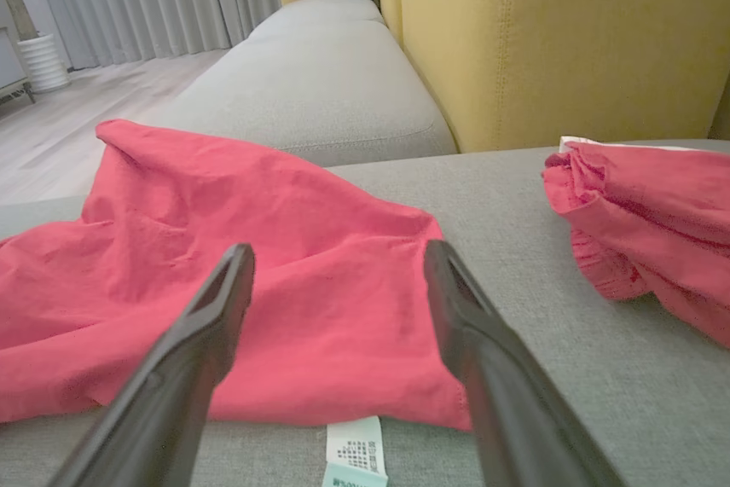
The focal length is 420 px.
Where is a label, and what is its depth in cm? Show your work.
Location: (357, 456)
Endpoints: (326, 455), (384, 455)
Size in the image = 384 - 326 = 58 px
Actual size ≈ 2.6 cm
Depth = focal length · actual size / size in the image = 420 · 2.6 / 58 = 18.8 cm
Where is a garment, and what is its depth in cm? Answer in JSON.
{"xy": [128, 265], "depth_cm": 28.2}
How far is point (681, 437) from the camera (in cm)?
17.2
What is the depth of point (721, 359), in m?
0.198
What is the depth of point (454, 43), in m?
0.640
